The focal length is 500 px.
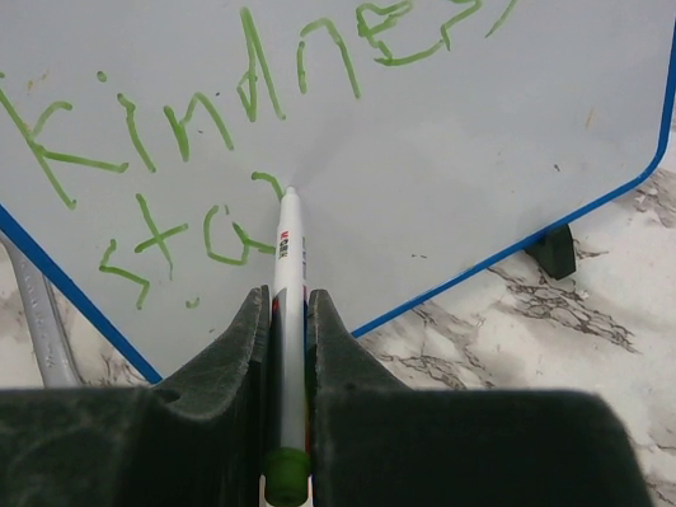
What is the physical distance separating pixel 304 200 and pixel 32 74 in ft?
0.348

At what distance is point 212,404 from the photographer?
0.071 meters

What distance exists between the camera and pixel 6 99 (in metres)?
0.144

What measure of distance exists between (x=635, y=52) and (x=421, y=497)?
26.0 centimetres

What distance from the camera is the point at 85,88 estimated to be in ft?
0.495

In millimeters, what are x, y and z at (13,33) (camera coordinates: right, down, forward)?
(-93, -63, 135)

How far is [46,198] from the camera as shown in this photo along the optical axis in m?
0.166

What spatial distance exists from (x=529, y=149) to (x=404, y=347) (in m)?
0.124

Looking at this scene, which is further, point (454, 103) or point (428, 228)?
point (428, 228)

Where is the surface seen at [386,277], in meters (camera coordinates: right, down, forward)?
(0.024, 0.012, 0.253)

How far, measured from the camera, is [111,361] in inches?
11.87

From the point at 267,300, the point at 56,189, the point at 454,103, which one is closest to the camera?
the point at 267,300

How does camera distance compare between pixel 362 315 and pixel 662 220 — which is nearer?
pixel 362 315

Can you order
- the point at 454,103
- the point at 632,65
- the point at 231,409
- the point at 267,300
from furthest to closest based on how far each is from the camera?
the point at 632,65, the point at 454,103, the point at 267,300, the point at 231,409

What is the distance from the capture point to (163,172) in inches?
6.95

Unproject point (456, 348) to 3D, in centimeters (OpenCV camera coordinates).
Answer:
(6.5, 5.2, 27.9)

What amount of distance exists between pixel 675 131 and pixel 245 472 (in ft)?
1.166

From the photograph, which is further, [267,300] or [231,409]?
[267,300]

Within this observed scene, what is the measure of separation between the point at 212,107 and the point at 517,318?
20.2 centimetres

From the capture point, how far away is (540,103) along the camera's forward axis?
226 millimetres

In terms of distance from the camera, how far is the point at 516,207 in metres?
0.261

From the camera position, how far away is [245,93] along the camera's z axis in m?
0.172

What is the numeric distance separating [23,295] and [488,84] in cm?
31.5
